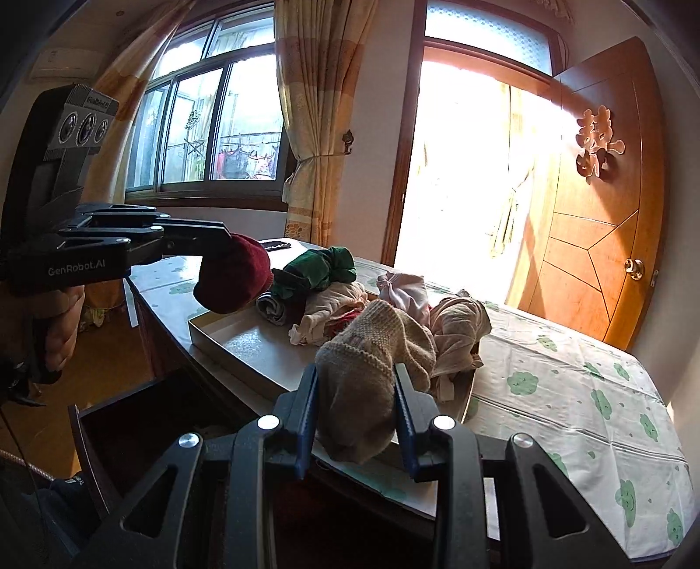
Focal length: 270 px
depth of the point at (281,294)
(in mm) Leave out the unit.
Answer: 298
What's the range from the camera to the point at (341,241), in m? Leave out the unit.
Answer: 1.284
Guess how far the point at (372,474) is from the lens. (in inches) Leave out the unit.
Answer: 6.0
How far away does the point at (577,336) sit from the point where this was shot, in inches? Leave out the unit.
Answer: 16.1
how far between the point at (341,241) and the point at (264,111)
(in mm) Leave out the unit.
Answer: 886
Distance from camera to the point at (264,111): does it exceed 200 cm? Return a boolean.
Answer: false
